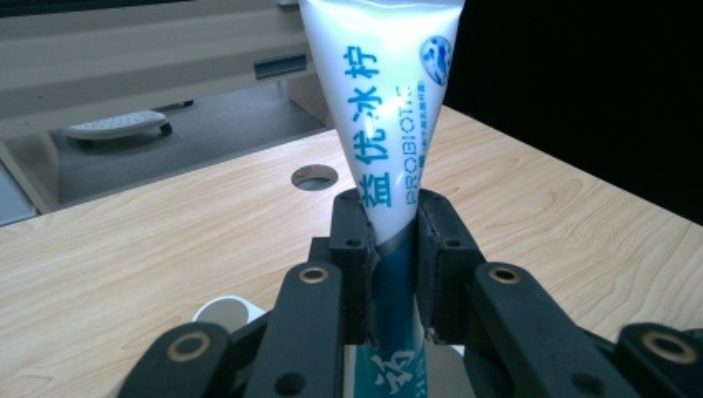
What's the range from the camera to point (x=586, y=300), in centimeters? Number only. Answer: 25.4
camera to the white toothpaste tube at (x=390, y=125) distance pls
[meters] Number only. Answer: 0.084
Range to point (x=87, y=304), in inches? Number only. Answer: 10.1
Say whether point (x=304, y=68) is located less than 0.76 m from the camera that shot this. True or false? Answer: False
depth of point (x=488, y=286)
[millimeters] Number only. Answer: 68
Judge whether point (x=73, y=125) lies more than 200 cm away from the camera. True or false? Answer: False
